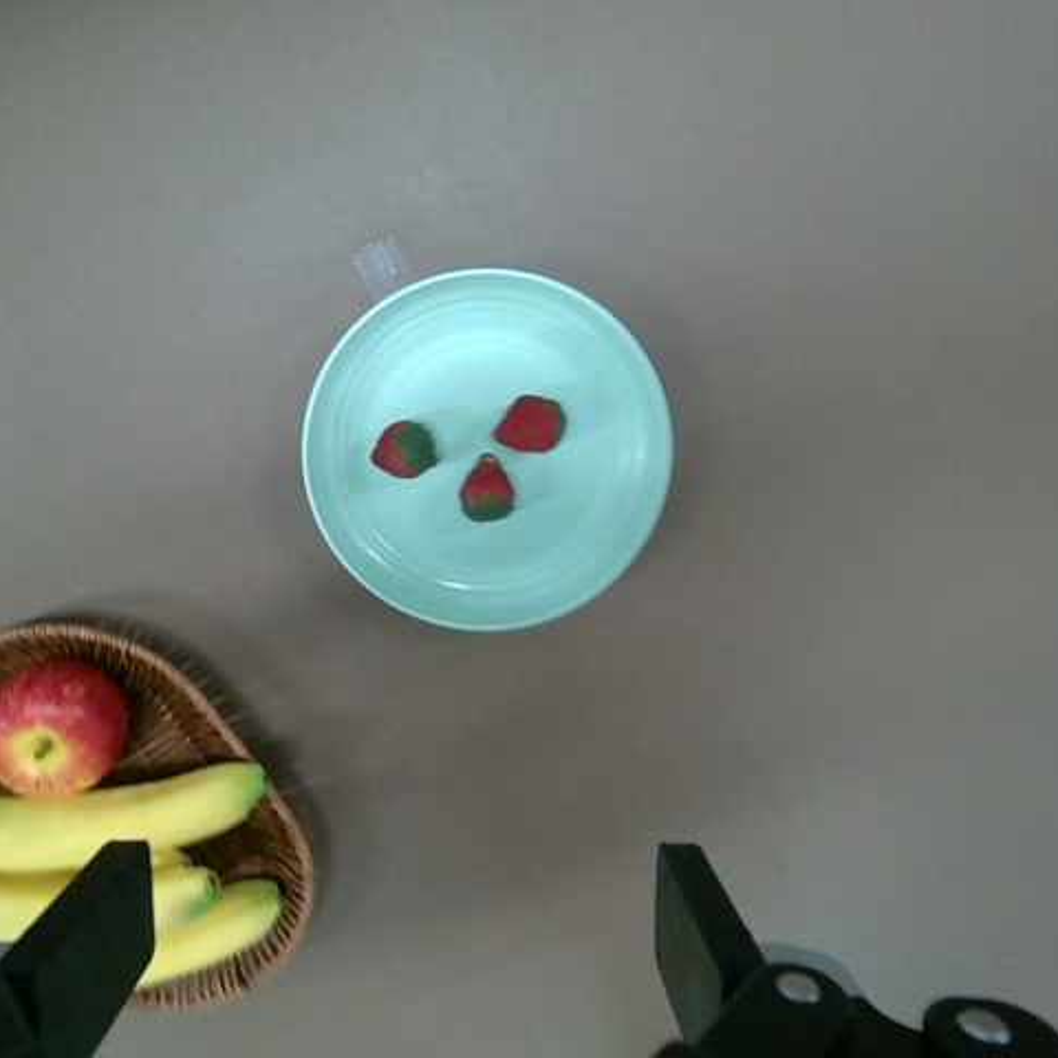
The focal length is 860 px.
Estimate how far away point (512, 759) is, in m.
0.540
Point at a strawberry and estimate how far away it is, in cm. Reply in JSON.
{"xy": [486, 494], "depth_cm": 45.9}
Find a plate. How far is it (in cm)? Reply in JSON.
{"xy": [461, 342], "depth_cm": 46.3}
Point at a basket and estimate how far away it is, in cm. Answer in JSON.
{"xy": [181, 732], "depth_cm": 51.5}
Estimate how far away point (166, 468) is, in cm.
48.5
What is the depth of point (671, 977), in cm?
13.9
